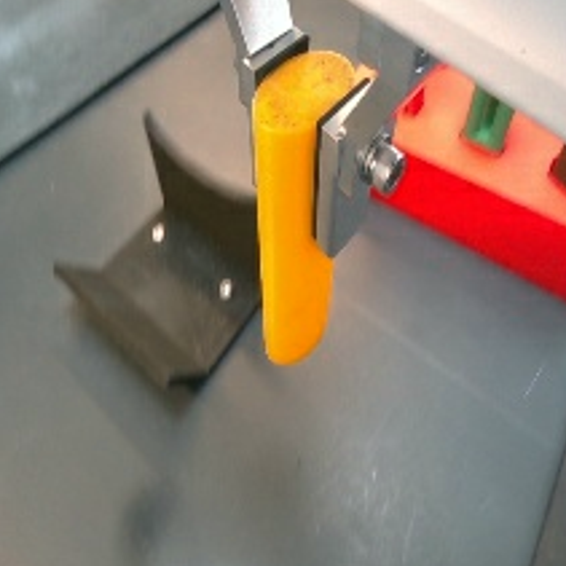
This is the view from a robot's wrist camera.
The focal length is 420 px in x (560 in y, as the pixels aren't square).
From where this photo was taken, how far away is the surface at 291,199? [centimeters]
13.7 centimeters
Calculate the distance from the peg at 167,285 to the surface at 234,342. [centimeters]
6.5 centimeters
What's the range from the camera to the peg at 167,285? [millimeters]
325 millimeters
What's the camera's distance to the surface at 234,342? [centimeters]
30.6 centimeters
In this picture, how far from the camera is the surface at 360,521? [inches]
9.6 inches
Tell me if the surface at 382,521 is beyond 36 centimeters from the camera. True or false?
false
